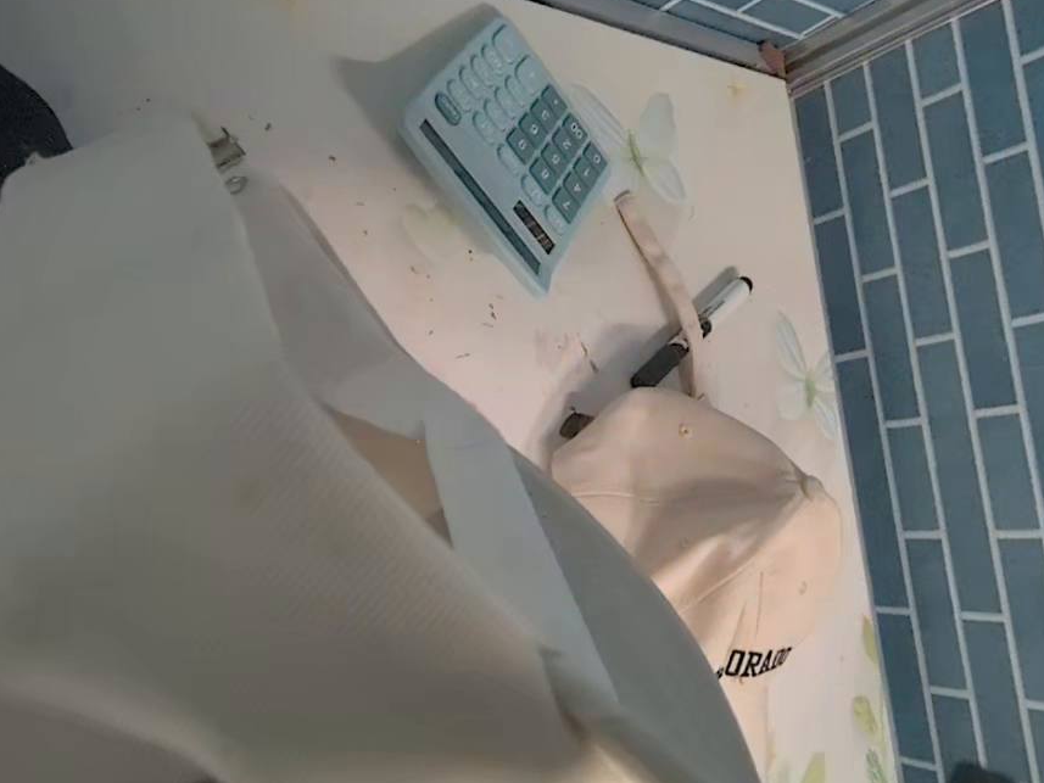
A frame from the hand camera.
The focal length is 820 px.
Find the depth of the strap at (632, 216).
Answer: around 57.3 cm
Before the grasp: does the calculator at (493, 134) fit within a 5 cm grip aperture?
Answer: no
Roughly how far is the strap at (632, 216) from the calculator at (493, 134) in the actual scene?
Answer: around 13.4 cm
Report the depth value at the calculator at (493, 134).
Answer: around 47.5 cm
